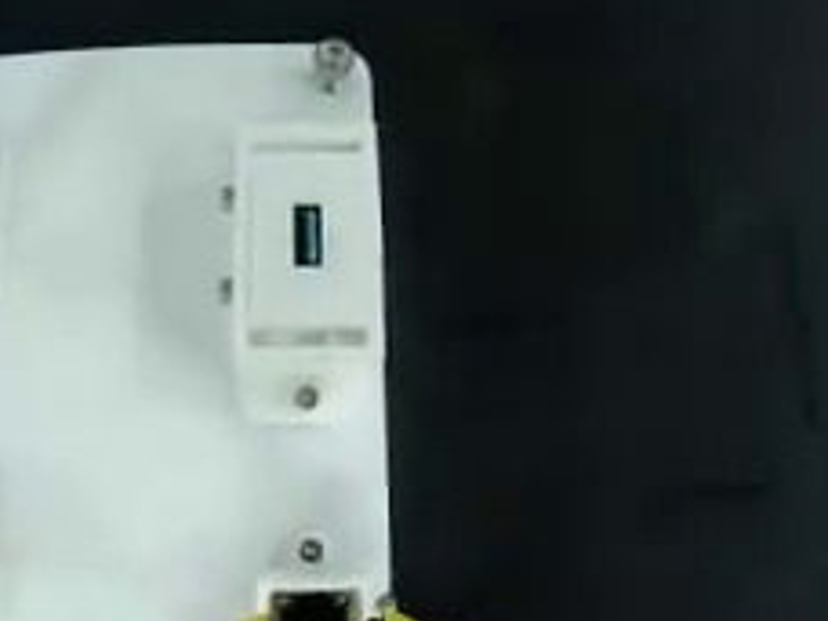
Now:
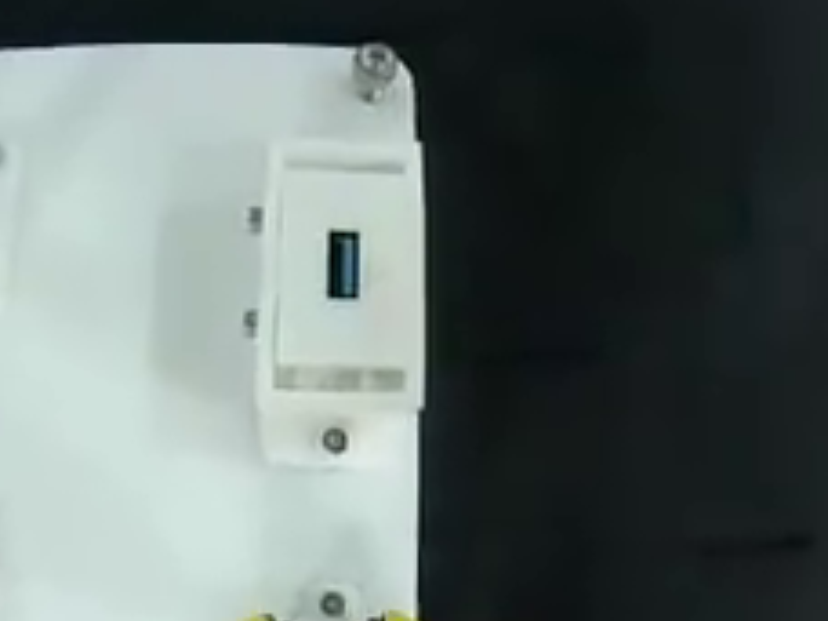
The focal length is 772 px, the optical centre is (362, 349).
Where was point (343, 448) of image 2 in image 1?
[314, 404]
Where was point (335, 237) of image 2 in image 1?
[300, 211]
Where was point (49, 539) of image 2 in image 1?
[46, 499]
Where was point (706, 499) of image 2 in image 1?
[661, 448]
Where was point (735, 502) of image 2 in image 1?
[690, 451]
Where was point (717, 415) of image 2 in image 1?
[668, 370]
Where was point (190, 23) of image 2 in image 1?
[166, 26]
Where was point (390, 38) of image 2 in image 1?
[348, 33]
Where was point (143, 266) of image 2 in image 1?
[128, 246]
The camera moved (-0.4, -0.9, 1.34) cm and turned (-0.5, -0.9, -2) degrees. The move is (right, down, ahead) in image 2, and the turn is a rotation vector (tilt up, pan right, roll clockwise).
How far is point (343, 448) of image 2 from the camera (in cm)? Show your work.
Same point in image 1: (314, 404)
Lens distortion: small
Corrected for the turn = (314, 404) rotated by (0.5, 0.9, 2) degrees = (324, 396)
Shift in y = 396 − 448 = -52 px
Pixels from centre = 396 − 349 = 47 px
Depth = (focal length × move down − pixels from centre × move ahead) ÷ shift = (772 × (-0.9) − 47 × 1.34) ÷ (-52) = (-694.8 − 62.98) ÷ (-52) = -757.78 ÷ (-52) = 14.6 cm
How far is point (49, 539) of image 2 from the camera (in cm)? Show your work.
Same point in image 1: (46, 499)
Lens distortion: too large to triangulate
Estimated depth ≈ 13.7 cm
